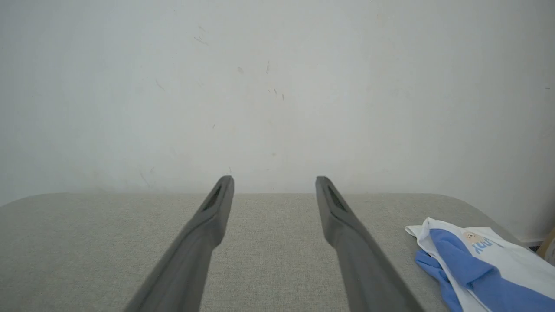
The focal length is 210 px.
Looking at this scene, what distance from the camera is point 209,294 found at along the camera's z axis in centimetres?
24.6

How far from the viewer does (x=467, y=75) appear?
490 millimetres

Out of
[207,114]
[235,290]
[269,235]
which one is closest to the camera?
[235,290]

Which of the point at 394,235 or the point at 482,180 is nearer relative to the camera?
the point at 394,235

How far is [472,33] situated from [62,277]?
862 mm

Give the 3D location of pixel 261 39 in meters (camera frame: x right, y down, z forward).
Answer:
(-0.032, -0.254, 0.464)

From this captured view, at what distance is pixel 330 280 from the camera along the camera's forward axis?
0.860 ft

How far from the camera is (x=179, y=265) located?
0.06 metres

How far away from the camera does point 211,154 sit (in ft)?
1.93

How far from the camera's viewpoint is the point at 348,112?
0.53m

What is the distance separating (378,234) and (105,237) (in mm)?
440

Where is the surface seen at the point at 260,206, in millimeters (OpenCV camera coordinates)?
(-31, 99, 412)

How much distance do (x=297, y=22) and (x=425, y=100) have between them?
1.182 ft

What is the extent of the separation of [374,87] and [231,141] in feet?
1.25

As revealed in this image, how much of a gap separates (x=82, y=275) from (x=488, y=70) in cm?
87.0

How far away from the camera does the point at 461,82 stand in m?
0.50

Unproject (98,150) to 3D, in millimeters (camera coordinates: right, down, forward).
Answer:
(-505, -15, 591)

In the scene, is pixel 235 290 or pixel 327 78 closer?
pixel 235 290

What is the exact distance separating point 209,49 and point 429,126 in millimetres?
575

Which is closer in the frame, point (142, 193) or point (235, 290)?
point (235, 290)

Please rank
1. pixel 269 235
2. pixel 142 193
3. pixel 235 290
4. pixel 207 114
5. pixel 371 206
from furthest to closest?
pixel 142 193 > pixel 207 114 > pixel 371 206 > pixel 269 235 > pixel 235 290

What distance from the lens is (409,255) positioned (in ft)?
0.97

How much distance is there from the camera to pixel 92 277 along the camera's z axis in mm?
265
